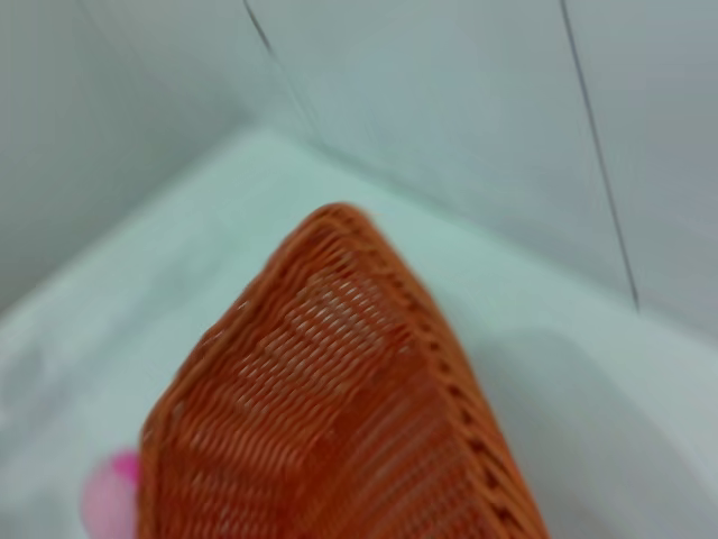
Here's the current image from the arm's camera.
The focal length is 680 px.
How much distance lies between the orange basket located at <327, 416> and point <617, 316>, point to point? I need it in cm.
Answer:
Roughly 20.7cm.
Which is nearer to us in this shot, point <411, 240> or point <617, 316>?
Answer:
Point <617, 316>.
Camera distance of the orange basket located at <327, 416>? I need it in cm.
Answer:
Roughly 48.0cm.
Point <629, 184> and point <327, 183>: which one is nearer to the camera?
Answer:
Point <629, 184>.
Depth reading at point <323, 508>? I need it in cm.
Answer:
Roughly 44.6cm.
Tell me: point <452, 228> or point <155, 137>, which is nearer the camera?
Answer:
Point <452, 228>.
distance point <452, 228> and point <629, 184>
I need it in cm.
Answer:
Roughly 22.3cm.
